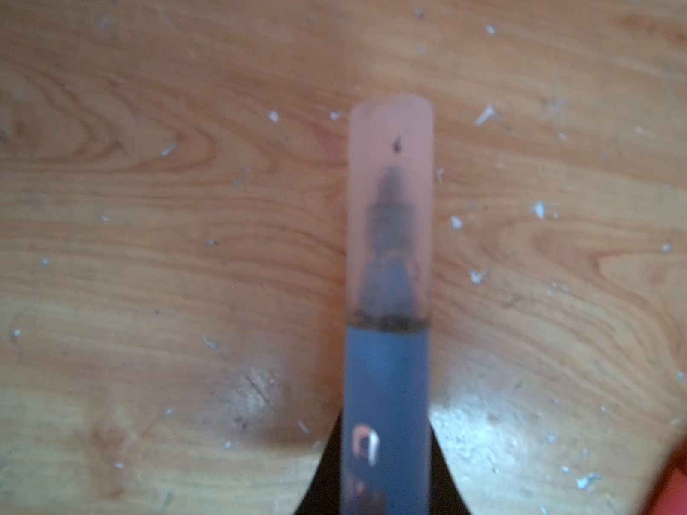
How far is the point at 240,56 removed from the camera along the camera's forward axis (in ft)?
0.290

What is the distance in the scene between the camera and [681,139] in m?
0.080

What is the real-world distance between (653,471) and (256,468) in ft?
0.461

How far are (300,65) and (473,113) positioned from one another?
0.055 metres

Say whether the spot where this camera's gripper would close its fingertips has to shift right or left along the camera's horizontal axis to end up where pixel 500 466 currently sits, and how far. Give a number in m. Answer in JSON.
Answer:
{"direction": "right", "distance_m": 0.045}

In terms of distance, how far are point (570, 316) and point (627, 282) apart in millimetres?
22

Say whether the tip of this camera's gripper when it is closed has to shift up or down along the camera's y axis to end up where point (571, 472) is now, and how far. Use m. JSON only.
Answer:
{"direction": "down", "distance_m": 0.024}

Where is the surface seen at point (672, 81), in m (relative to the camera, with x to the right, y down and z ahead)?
(0.103, -0.052, 0.078)

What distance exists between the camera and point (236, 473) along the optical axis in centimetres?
10.6

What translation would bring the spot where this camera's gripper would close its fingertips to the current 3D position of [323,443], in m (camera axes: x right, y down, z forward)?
(-0.016, 0.011, 0.007)

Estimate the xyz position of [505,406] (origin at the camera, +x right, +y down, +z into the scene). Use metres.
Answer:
(0.056, 0.048, 0.095)

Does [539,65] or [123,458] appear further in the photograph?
[123,458]

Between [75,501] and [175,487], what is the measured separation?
34 millimetres

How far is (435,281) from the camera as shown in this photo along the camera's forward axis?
0.092 meters

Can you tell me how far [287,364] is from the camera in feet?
0.326

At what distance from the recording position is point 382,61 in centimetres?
8.5

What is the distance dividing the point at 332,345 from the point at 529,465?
8.0 cm

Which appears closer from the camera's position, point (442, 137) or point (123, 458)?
point (442, 137)

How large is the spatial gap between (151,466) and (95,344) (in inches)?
1.69

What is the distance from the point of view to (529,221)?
0.285 feet

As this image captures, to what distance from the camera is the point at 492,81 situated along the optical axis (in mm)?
83

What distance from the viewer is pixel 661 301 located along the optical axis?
0.086 m

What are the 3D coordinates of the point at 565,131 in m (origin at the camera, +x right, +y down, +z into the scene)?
(0.070, -0.037, 0.083)

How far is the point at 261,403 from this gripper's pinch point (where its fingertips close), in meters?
0.038
